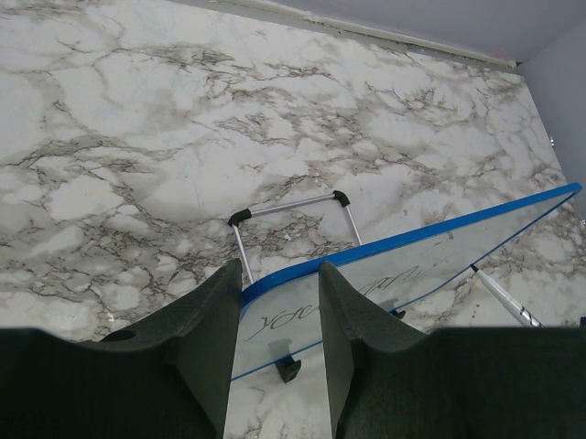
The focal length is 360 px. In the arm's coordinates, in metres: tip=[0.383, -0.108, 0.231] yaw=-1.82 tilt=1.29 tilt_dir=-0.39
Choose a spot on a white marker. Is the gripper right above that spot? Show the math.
White marker: pixel (514, 306)
Where the gripper would land: (279, 269)
Error right in the image ~ 0.200 m
Error up in the image ~ 0.002 m
Image right, in the arm's axes = (cos(yaw), sin(yaw)) = (cos(-1.82), sin(-1.82)) = (-0.247, -0.969)
Image up, in the arm's axes = (-sin(yaw), cos(yaw)) = (0.969, -0.247)
Move = error right * image right + error up * image up = 0.200 * (-0.247, -0.969) + 0.002 * (0.969, -0.247) = (-0.047, -0.194) m
New position = tip + move = (0.383, -0.108) + (-0.047, -0.194) = (0.336, -0.302) m
Length of the move = sqrt((-0.047)**2 + (-0.194)**2) = 0.200 m
Lined up (within 0.02 m)? 0.200 >= 0.02, so no
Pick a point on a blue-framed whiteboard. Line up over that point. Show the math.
Blue-framed whiteboard: pixel (267, 320)
Where the gripper would land: (279, 269)
Error right in the image ~ 0.014 m (measured parallel to the ground, though from here the point appears left of the landing spot)
Error up in the image ~ -0.015 m
Image right, in the arm's axes = (cos(yaw), sin(yaw)) = (cos(-1.82), sin(-1.82)) = (-0.247, -0.969)
Image up, in the arm's axes = (-sin(yaw), cos(yaw)) = (0.969, -0.247)
Move = error right * image right + error up * image up = 0.014 * (-0.247, -0.969) + (-0.015) * (0.969, -0.247) = (-0.018, -0.010) m
New position = tip + move = (0.383, -0.108) + (-0.018, -0.010) = (0.365, -0.118) m
Length of the move = sqrt((-0.018)**2 + (-0.010)**2) = 0.021 m
Lined up before moving (within 0.02 m)? 0.021 >= 0.02, so no
